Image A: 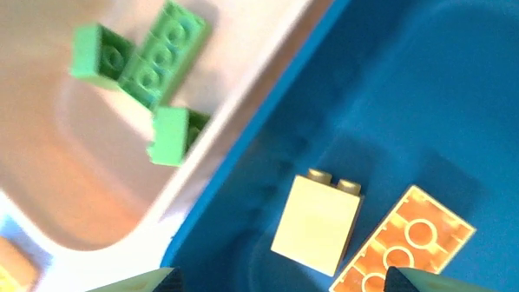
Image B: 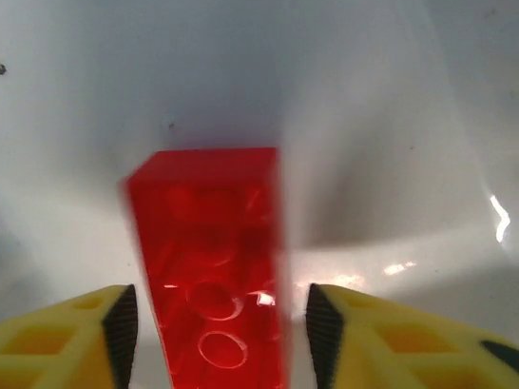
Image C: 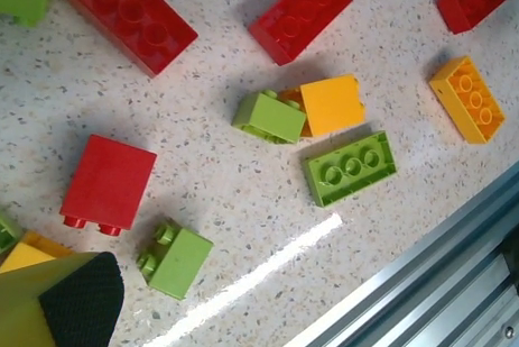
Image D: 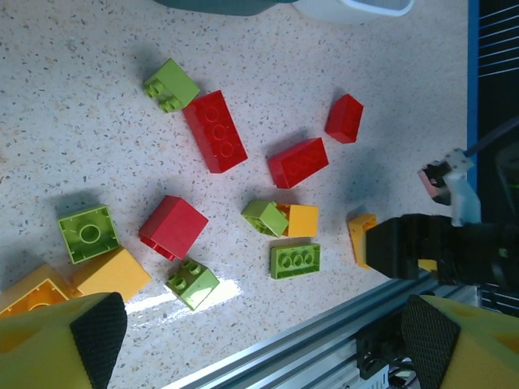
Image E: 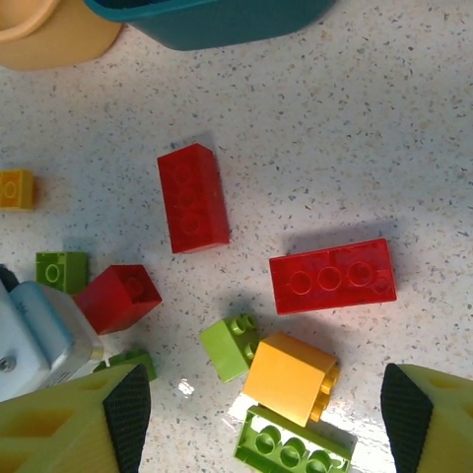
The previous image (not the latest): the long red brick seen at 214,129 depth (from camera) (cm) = 26
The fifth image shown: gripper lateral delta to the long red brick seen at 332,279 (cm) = right: 4
